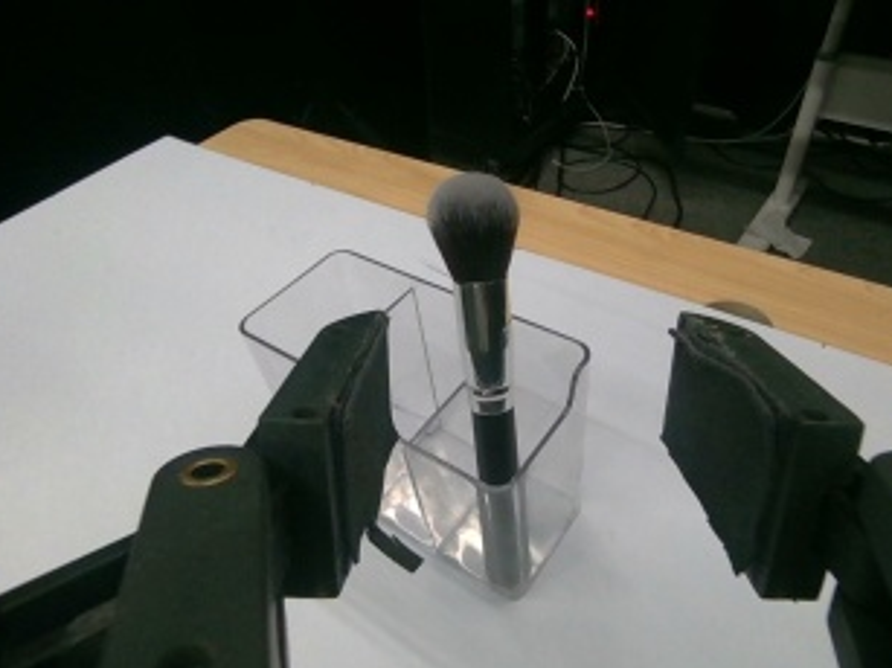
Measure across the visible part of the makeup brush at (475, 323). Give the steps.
Physical span ≈ 13.9 cm
Edge pixels: (472, 172), (482, 552)
Apparent span = √((482 - 472)² + (552 - 172)²) = 380 px
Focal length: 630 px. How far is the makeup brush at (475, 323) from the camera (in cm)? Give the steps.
Distance = focal length · physical span / apparent span = 630 · 13.9 / 380 = 23.0 cm
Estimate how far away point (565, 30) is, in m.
1.769
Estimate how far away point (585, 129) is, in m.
1.971
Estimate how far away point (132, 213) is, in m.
0.514
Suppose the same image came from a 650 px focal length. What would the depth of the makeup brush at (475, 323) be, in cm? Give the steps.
Distance = focal length · physical span / apparent span = 650 · 13.9 / 380 = 23.8 cm
